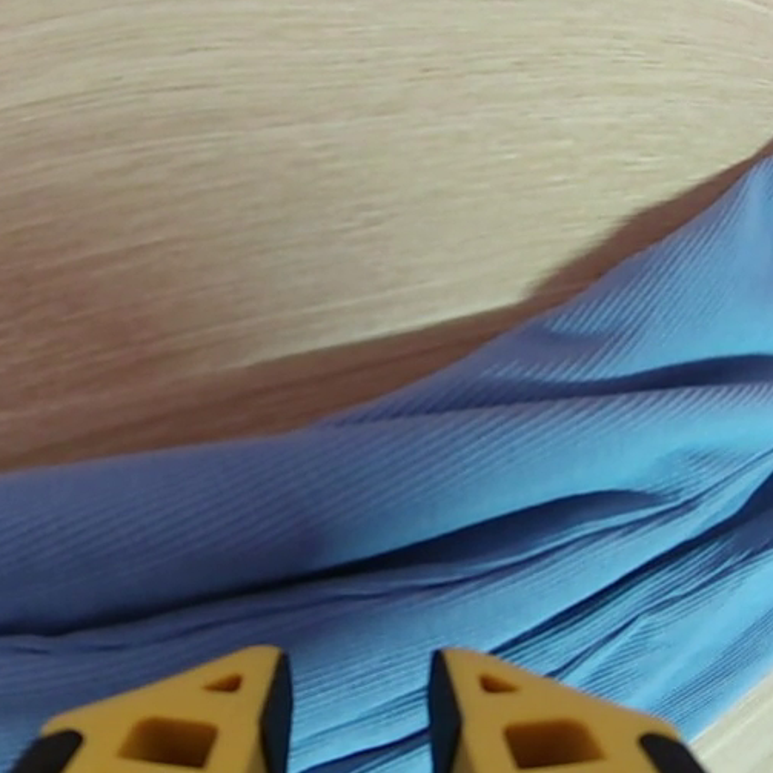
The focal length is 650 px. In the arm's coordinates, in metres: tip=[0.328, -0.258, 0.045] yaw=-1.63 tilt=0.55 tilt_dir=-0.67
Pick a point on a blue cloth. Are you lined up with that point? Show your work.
Blue cloth: pixel (626, 503)
Where the gripper would land: (327, 622)
Error right in the image ≈ 0.070 m
Error up in the image ≈ 0.014 m
Image right, in the arm's axes = (cos(yaw), sin(yaw)) = (cos(-1.63), sin(-1.63)) = (-0.059, -0.998)
Image up, in the arm's axes = (-sin(yaw), cos(yaw)) = (0.998, -0.059)
Move = error right × image right + error up × image up = 0.070 × (-0.059, -0.998) + 0.014 × (0.998, -0.059) = (0.010, -0.071) m
Target = tip + move = (0.328, -0.258) + (0.010, -0.071) = (0.338, -0.329) m
Distance to move = √(0.010² + (-0.071)²) = 0.072 m
Lined up (within 0.02 m)? 0.072 ≥ 0.02, so no
